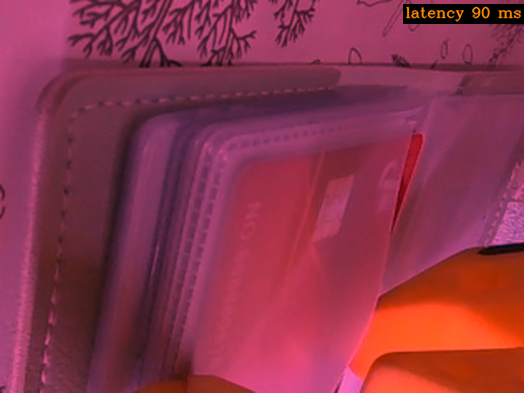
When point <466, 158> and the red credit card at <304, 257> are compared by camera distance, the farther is point <466, 158>.
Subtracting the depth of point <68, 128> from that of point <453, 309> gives 0.064 m.
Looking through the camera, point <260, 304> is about 0.099 m away.
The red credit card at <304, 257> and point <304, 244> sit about 0.003 m from each other.
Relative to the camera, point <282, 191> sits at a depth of 0.092 m.
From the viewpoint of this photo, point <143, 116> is 0.079 m away.
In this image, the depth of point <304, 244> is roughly 0.103 m.
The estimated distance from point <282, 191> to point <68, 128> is 0.033 m.
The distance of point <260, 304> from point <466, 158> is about 0.084 m.
